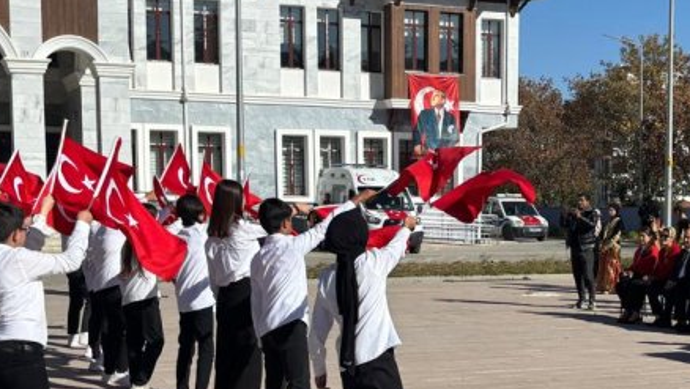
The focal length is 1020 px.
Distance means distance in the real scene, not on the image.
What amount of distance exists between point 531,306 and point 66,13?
19.1 meters

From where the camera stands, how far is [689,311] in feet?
48.0

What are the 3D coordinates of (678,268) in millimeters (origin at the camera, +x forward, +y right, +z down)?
(14933, 5024, 1118)

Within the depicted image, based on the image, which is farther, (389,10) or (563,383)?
(389,10)

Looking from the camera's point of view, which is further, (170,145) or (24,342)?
(170,145)

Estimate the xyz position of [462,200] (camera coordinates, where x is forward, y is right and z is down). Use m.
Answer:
(6.74, 0.79, 0.04)

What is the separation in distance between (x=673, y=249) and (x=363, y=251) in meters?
10.3

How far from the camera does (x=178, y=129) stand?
118 ft

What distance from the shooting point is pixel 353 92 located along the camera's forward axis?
124 ft

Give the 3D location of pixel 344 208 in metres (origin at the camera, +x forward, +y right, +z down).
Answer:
(6.26, 0.01, 0.09)

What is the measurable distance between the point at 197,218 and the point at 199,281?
55cm

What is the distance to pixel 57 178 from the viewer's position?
8117 millimetres

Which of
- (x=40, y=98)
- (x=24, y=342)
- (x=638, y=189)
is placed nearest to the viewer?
(x=24, y=342)

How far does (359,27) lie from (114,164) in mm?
30518

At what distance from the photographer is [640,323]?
608 inches

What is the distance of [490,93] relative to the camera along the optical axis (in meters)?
39.5

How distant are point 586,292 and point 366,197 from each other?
40.6 feet

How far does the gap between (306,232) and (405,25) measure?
104 ft

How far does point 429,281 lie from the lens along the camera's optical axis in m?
22.6

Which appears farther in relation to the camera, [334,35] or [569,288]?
[334,35]

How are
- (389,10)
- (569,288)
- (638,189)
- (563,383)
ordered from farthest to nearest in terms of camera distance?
(638,189) > (389,10) > (569,288) > (563,383)

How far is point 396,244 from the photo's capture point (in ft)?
20.6

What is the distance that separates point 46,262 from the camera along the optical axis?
20.1 ft
